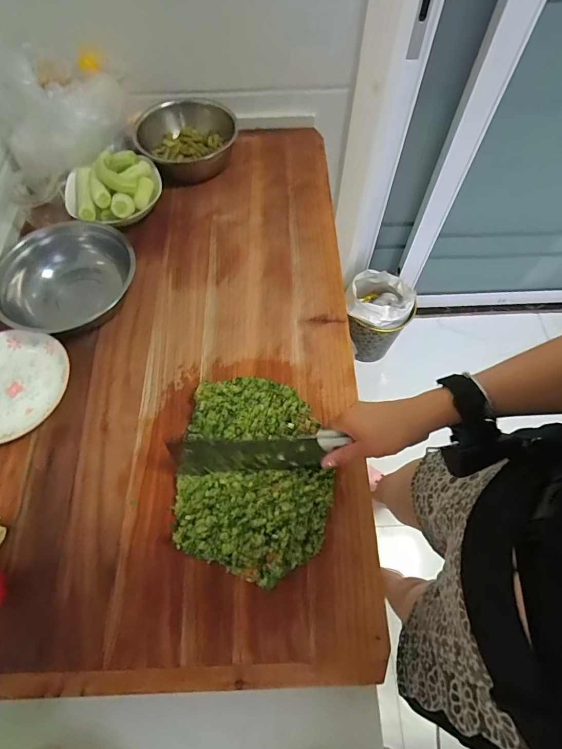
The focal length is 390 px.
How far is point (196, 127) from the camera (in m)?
0.73
